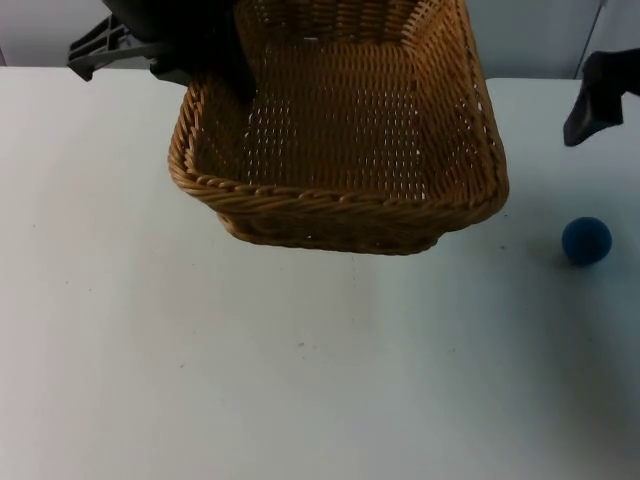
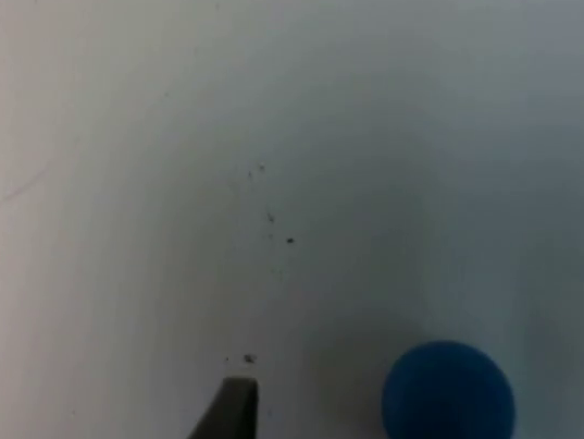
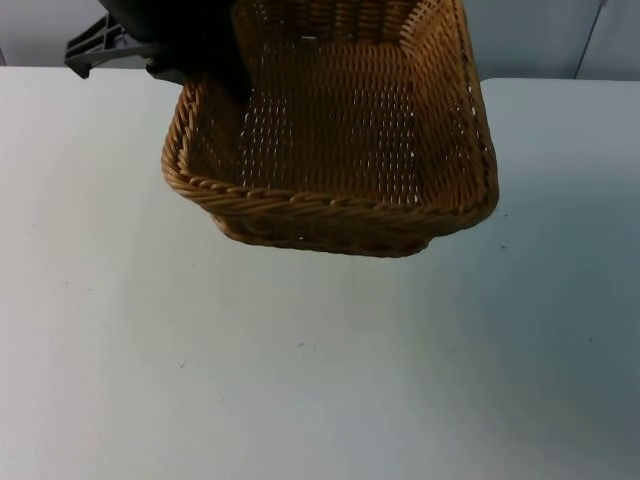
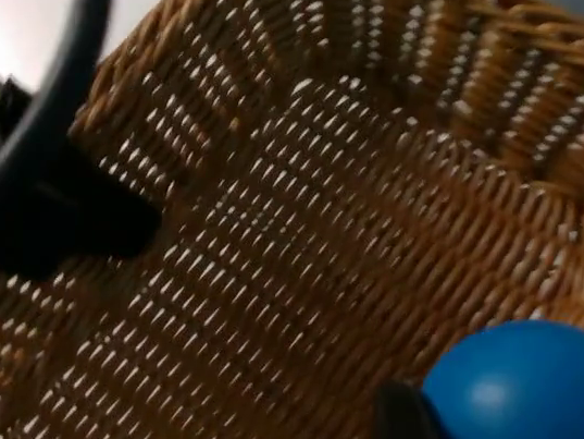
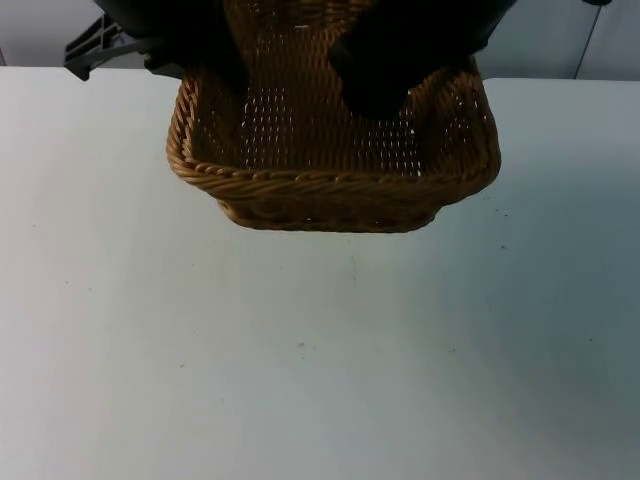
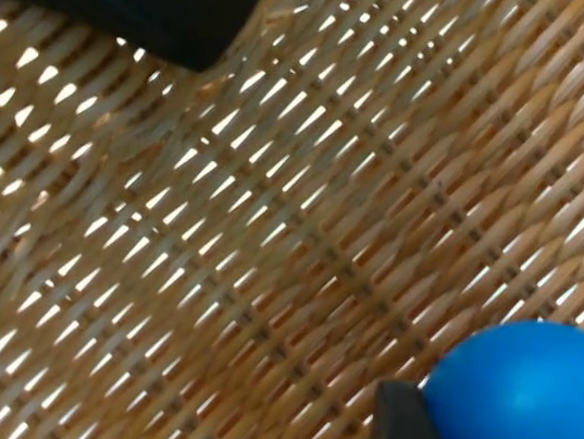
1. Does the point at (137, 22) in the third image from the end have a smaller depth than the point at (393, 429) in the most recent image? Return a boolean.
False
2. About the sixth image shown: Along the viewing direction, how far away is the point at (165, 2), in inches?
About 4.8 inches
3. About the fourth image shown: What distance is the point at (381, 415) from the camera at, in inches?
About 4.0 inches
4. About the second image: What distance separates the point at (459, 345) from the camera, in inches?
About 8.9 inches
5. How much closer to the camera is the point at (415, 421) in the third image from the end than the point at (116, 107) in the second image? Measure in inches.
6.6 inches
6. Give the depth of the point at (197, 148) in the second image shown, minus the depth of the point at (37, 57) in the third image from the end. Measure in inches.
-7.1 inches
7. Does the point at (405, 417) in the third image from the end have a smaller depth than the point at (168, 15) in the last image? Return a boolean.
True
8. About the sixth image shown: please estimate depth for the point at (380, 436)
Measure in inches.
About 3.7 inches
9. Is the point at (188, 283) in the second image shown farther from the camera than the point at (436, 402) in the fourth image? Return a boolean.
True
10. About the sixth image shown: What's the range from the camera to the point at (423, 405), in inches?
About 4.1 inches
